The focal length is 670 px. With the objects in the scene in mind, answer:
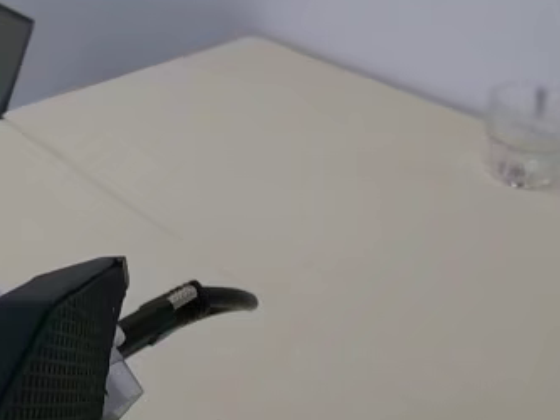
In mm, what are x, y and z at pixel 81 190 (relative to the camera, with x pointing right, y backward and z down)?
(-175, -583, -17)

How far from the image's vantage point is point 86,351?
0.086m

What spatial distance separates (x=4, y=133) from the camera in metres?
0.665

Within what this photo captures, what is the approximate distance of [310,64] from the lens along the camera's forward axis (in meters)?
0.813

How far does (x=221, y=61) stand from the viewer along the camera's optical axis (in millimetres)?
819

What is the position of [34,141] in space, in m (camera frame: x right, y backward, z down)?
(-0.242, -0.653, -0.067)

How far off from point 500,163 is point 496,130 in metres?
0.032

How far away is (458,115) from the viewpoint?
0.710 m

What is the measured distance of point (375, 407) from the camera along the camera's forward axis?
39.6cm

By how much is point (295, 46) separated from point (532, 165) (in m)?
0.377

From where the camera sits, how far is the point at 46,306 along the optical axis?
0.076 metres

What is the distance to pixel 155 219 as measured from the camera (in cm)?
55.1

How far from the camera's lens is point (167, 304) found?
204mm

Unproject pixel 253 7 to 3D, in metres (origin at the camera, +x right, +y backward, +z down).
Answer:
(-0.036, -0.870, -0.265)
